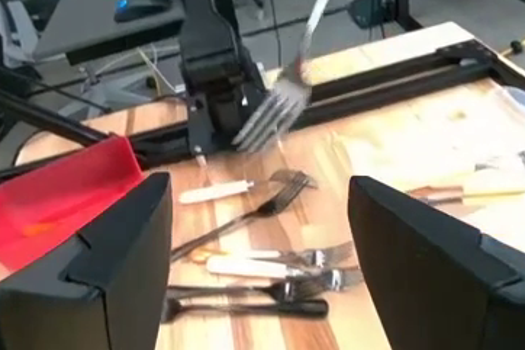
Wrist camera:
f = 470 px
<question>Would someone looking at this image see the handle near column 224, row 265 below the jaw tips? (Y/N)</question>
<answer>Y.</answer>
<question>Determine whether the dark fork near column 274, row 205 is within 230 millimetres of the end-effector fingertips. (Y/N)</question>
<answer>N</answer>
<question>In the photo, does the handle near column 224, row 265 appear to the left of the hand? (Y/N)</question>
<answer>Y</answer>
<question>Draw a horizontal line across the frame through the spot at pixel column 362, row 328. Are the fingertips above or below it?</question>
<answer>The fingertips appear above the spot at pixel column 362, row 328 in the frame.</answer>
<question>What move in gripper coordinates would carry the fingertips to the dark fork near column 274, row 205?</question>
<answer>Move 0.043 metres to the right, 0.235 metres down and 0.372 metres forward.</answer>
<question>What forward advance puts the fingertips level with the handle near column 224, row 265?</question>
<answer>It's 0.300 metres.</answer>
